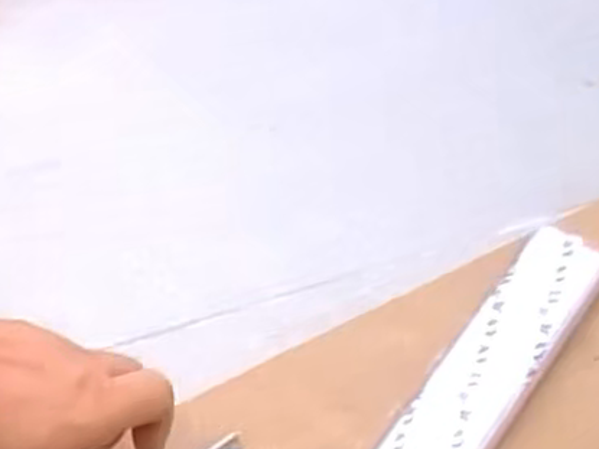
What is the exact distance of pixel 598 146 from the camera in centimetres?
68.6

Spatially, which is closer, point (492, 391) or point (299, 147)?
point (492, 391)

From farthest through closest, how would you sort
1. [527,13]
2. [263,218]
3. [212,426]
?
1. [527,13]
2. [263,218]
3. [212,426]

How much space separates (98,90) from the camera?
0.714 m

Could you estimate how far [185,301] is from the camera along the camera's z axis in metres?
0.633

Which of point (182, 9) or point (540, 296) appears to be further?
point (182, 9)

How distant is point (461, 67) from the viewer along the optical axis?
0.721m

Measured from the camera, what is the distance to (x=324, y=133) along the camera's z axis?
0.699m

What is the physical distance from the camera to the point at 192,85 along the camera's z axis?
717 mm

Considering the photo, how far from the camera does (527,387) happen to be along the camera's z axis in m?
0.594

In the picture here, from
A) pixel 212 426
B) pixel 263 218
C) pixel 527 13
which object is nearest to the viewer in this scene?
pixel 212 426

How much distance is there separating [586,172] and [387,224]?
0.426 feet

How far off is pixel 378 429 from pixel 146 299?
159mm

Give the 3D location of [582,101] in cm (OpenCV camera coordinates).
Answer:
(18.4, -8.0, 70.6)

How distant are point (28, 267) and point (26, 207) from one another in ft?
0.149

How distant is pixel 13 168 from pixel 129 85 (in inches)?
3.81

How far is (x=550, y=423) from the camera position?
1.944ft

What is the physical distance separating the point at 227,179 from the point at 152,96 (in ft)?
0.273

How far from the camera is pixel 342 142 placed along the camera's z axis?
0.695 metres

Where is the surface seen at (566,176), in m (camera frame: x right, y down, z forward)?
(0.167, -0.030, 0.675)

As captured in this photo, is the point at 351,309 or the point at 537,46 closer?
the point at 351,309

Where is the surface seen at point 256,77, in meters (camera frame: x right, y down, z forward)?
(-0.029, -0.099, 0.721)

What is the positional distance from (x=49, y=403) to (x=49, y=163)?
26.5 cm
